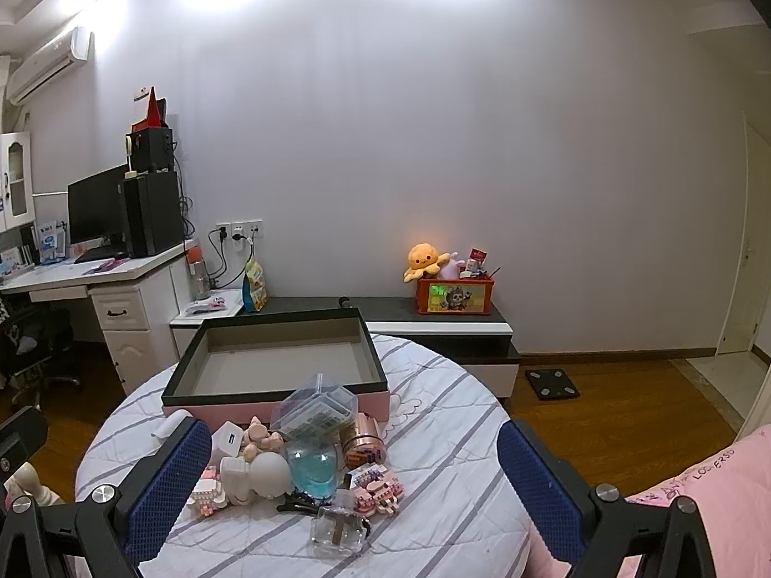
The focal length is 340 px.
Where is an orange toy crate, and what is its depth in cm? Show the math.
Location: (468, 296)
Edges: (454, 280), (454, 314)
Size in pixels = 314 - 280 = 34 px
Physical size ~ 14.8 cm
Distance from the camera = focal length * physical size / size in pixels = 340 * 14.8 / 34 = 148.0 cm
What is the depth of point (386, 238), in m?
1.553
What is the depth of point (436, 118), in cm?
130.4
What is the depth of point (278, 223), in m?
1.555
